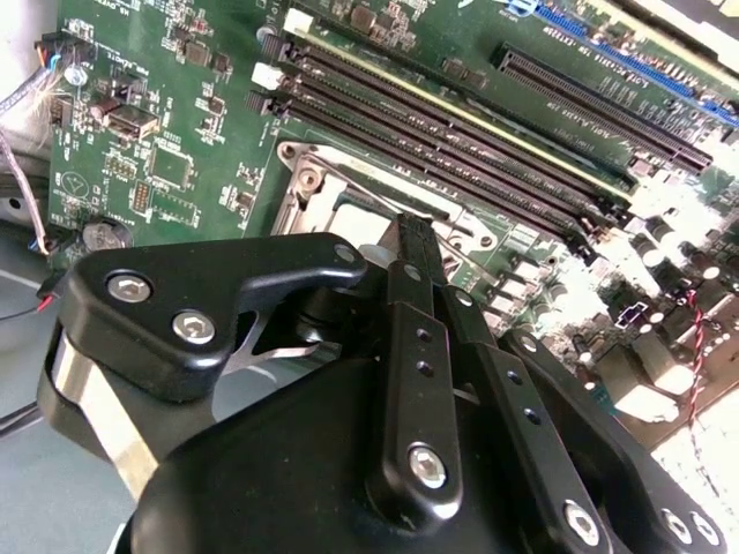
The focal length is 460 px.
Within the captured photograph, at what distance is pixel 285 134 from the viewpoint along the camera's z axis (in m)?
0.18

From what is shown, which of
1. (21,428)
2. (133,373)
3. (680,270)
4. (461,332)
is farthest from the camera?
(680,270)

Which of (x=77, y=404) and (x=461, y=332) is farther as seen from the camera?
(x=461, y=332)

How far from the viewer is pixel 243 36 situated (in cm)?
16.6

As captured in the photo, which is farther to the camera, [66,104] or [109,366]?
[66,104]

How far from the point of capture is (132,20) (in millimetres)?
166

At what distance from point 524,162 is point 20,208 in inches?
9.72

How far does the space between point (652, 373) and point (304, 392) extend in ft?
0.64

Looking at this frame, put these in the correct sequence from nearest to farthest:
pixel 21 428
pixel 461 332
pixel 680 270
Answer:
pixel 461 332 → pixel 21 428 → pixel 680 270

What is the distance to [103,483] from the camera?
6.96 inches

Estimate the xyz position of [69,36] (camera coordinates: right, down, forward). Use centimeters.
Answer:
(-11.3, -9.0, 17.1)

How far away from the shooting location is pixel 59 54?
0.525ft

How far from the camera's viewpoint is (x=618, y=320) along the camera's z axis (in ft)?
0.67

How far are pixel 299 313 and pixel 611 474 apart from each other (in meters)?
0.07

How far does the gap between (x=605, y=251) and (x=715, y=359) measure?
0.08m

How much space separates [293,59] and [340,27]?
0.02m

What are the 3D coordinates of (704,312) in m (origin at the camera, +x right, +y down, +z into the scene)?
(0.148, 0.017, 0.199)

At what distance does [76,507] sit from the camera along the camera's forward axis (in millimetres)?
167

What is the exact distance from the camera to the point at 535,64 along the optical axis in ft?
0.51

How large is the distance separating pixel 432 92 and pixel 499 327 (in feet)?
0.42

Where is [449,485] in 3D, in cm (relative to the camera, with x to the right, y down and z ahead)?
(1.1, 2.9, 6.3)

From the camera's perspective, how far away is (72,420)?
0.08 meters

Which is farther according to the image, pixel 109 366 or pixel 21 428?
pixel 21 428
